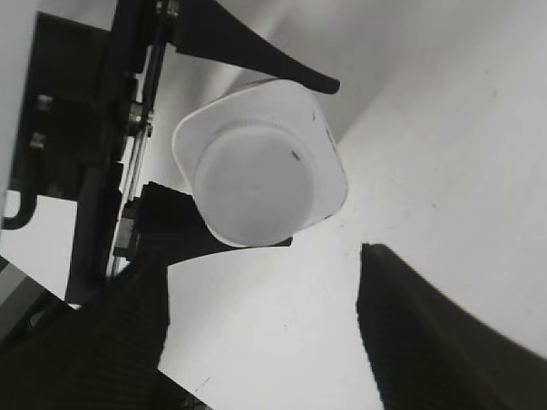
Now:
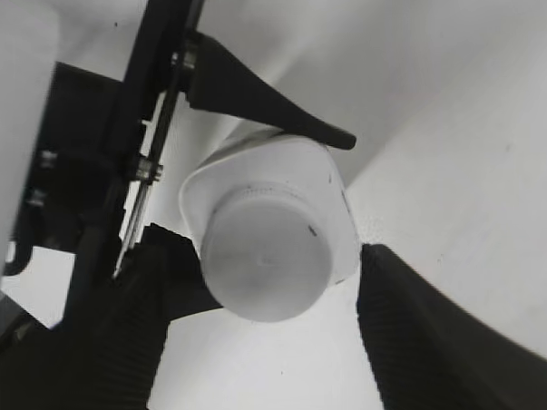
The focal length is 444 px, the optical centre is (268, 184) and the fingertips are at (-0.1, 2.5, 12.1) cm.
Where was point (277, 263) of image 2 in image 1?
[264, 187]
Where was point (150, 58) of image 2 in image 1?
[135, 5]
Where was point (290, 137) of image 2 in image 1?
[277, 79]
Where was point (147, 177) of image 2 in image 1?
[139, 120]
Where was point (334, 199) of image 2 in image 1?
[319, 135]
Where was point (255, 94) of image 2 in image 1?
[240, 39]
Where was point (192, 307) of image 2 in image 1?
[193, 250]
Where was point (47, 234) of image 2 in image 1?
[50, 181]
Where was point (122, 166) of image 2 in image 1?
[114, 112]
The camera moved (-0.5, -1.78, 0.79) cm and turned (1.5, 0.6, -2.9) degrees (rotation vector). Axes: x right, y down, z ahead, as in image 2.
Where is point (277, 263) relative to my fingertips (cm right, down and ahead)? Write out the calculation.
Same point in image 1: (264, 187)
Lens distortion: small
With the camera's turn undone = (264, 187) rotated by (-1.5, -0.6, 2.9) degrees = (259, 198)
Shift in y = 198 - 263 = -65 px
Pixels from centre = 198 - 184 = 14 px
Depth = (focal length · move down - pixels from centre · move ahead) / shift = (444 · (-1.78) - 14 · 0.79) / (-65) = (-790.32 - 11.06) / (-65) = -801.38 / (-65) = 12.3 cm
Right of the camera = (x - centre x) · depth / focal length = (277 - 268) · 12.3 / 444 = 0.2 cm
Down from the camera = (y - centre y) · depth / focal length = (263 - 184) · 12.3 / 444 = 2.2 cm
Offset = (right, down, depth) - fingertips = (0.2, 2.2, 12.3) - (-0.1, 2.5, 12.1) = (0.3, -0.3, 0.2) cm
Between the fingers? yes
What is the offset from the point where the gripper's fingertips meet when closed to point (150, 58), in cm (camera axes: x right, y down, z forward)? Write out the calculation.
Same point in image 1: (135, 5)
Lens distortion: small
With the camera's turn undone = (135, 5) rotated by (-1.5, -0.6, 2.9) degrees = (140, 11)
Shift in y = 11 - 58 = -47 px
Pixels from centre = 11 - 184 = -173 px
Depth = (focal length · move down - pixels from centre · move ahead) / shift = (444 · (-1.78) - (-173) · 0.79) / (-47) = (-790.32 - (-136.67)) / (-47) = -653.65 / (-47) = 13.9 cm
Right of the camera = (x - centre x) · depth / focal length = (150 - 268) · 13.9 / 444 = -3.7 cm
Down from the camera = (y - centre y) · depth / focal length = (58 - 184) · 13.9 / 444 = -3.9 cm
Offset = (right, down, depth) - fingertips = (-3.7, -3.9, 13.9) - (-0.1, 2.5, 12.1) = (-3.6, -6.4, 1.8) cm
Between the fingers? no
